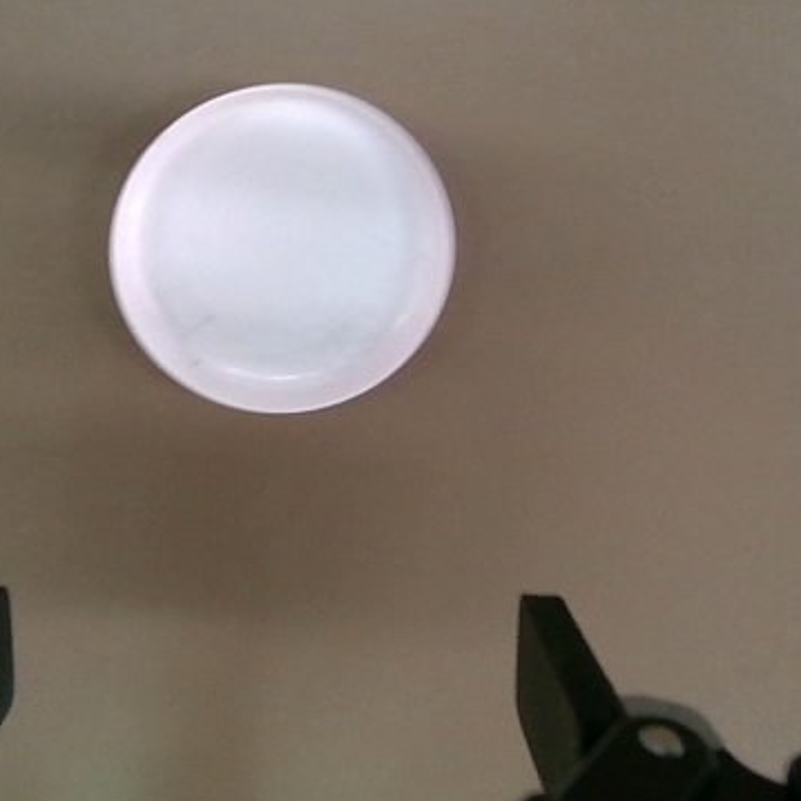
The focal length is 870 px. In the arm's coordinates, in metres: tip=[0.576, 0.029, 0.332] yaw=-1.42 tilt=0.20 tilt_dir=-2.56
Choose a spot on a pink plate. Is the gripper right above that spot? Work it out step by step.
Pink plate: pixel (282, 251)
Spot straight below the gripper: (252, 235)
Error right in the image ≈ 0.016 m
Error up in the image ≈ -0.009 m
Image right, in the arm's axes = (cos(yaw), sin(yaw)) = (cos(-1.42), sin(-1.42)) = (0.150, -0.989)
Image up, in the arm's axes = (-sin(yaw), cos(yaw)) = (0.989, 0.150)
Move = error right × image right + error up × image up = 0.016 × (0.150, -0.989) + (-0.009) × (0.989, 0.150) = (-0.007, -0.017) m
New position = tip + move = (0.576, 0.029) + (-0.007, -0.017) = (0.569, 0.012) m
Distance to move = √((-0.007)² + (-0.017)²) = 0.018 m
Lined up (within 0.02 m)? 0.018 < 0.02, so yes
